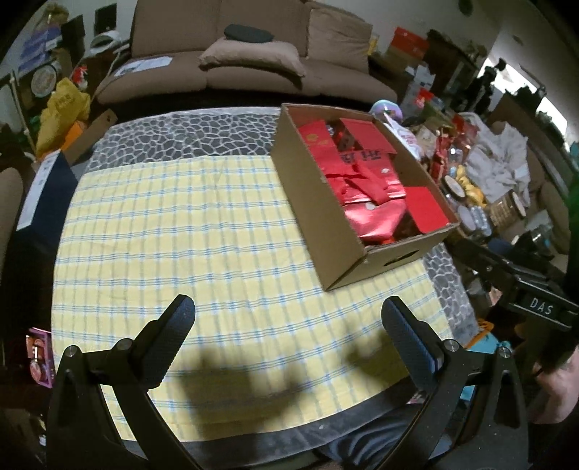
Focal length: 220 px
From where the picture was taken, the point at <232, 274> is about 33.2 centimeters away.
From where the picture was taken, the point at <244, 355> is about 27.2 centimeters away.
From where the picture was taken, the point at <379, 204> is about 33.3 centimeters away.
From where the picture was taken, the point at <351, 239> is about 26.0 centimeters away.
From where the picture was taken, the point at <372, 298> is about 36.7 centimeters away.
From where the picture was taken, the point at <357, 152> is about 38.8 centimeters away.
